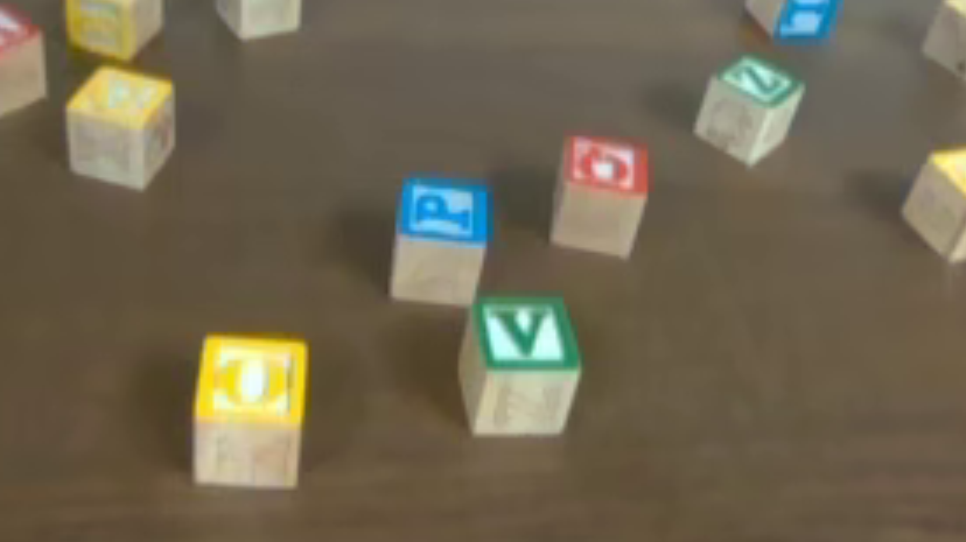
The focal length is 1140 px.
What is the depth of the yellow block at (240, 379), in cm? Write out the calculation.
Physical span ~ 3.1 cm
Opposite edges: (201, 377), (306, 384)
Apparent span = sqrt((306 - 201)**2 + (384 - 377)**2) = 105 px
Distance from the camera = focal length * physical span / apparent span = 1140 * 3.1 / 105 = 33.7 cm
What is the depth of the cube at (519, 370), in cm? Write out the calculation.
Physical span ~ 4.3 cm
Opposite edges: (519, 298), (519, 435)
Apparent span = 435 - 298 = 137 px
Distance from the camera = focal length * physical span / apparent span = 1140 * 4.3 / 137 = 35.8 cm
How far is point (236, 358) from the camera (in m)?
0.339
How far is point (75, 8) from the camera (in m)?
0.505
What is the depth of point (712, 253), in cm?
44.7
